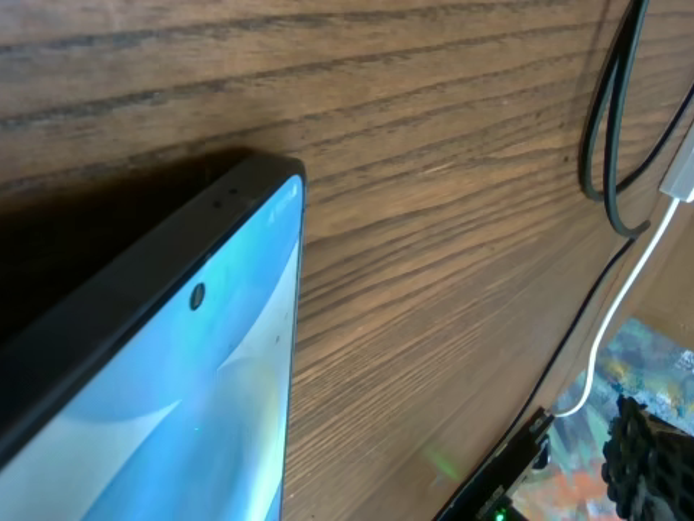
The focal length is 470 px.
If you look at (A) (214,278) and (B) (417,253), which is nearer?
(A) (214,278)

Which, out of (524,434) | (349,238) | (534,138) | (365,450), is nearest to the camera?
(349,238)

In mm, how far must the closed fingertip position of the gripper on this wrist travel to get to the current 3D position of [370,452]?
119

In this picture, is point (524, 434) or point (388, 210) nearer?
point (388, 210)

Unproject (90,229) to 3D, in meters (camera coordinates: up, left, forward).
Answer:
(0.005, 0.038, 0.073)

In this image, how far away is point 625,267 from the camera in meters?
0.439

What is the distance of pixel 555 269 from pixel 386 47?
21.5 cm

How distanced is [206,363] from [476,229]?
0.117 meters

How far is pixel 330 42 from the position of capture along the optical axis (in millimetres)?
84

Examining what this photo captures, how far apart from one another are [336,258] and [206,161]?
0.148 feet

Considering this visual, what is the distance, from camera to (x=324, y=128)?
93mm

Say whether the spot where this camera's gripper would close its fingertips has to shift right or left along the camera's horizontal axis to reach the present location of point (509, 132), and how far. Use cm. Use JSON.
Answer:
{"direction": "right", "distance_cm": 4.3}

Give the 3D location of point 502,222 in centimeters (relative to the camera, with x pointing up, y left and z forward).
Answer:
(1.5, -6.0, 17.6)

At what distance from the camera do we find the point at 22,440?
4.4cm

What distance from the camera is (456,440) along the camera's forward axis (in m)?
0.308

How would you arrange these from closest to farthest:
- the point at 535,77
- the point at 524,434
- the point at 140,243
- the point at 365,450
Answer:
the point at 140,243 → the point at 535,77 → the point at 365,450 → the point at 524,434

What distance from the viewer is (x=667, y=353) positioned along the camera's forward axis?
79.6 cm

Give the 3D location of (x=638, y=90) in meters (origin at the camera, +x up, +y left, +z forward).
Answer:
(0.081, -0.138, 0.210)

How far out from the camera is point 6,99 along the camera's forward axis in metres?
0.059

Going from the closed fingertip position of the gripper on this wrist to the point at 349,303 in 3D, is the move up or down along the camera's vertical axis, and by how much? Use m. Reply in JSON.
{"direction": "up", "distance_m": 0.022}

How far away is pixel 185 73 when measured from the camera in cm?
7.1

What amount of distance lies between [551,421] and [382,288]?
1.604ft

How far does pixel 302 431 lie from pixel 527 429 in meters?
0.426

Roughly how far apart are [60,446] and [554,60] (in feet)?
0.505

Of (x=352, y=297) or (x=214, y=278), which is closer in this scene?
(x=214, y=278)

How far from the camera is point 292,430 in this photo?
0.145m

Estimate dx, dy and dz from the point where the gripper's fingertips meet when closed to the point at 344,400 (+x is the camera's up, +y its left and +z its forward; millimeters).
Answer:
(-13, 9, 66)
